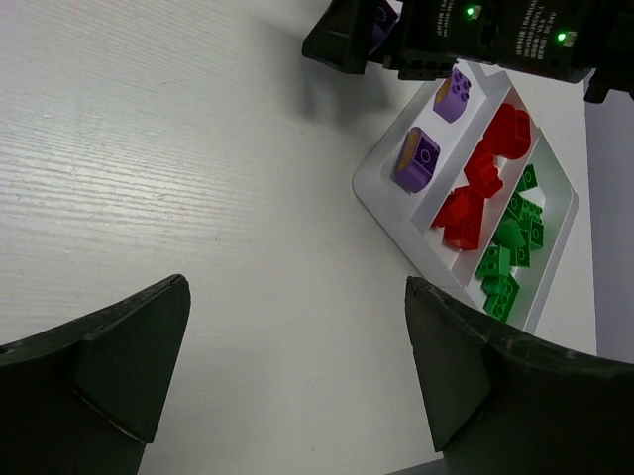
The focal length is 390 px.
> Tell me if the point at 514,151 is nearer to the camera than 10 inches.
no
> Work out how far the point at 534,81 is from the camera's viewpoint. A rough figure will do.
58 centimeters.
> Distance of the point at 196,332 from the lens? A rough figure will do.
The camera is 28 centimeters from the point at 196,332.
